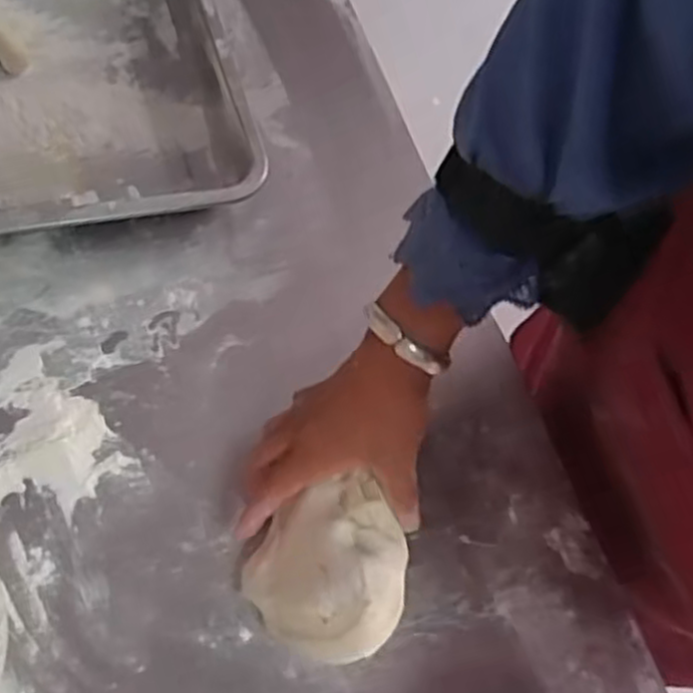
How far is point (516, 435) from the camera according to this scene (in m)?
0.563

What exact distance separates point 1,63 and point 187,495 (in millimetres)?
402

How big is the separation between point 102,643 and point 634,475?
1.206 ft

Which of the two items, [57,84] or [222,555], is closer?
[222,555]

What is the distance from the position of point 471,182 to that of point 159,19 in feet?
1.466

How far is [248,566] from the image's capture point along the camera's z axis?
1.580 ft

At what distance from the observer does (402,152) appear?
66.7 centimetres

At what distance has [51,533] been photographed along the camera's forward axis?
0.485 metres

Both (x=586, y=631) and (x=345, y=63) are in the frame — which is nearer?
(x=586, y=631)

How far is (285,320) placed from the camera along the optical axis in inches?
22.80

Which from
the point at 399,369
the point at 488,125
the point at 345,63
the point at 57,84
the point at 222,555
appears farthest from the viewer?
the point at 345,63

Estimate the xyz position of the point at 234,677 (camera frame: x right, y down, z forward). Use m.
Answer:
(-0.074, 0.216, 0.469)

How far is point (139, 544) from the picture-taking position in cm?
49.2

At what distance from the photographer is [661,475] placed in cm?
48.6

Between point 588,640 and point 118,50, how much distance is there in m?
0.598

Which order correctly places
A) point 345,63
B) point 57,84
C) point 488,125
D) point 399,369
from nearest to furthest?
point 488,125 → point 399,369 → point 57,84 → point 345,63

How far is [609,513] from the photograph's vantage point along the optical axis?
0.612 meters

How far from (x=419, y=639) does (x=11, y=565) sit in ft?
0.913

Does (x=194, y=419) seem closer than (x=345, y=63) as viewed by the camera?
Yes

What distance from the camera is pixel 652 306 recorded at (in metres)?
0.434

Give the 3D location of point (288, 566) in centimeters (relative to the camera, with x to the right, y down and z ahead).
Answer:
(-3.7, 13.3, 44.6)

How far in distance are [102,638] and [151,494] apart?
0.333ft

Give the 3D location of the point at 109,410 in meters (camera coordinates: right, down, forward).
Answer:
(-0.174, 0.047, 0.525)
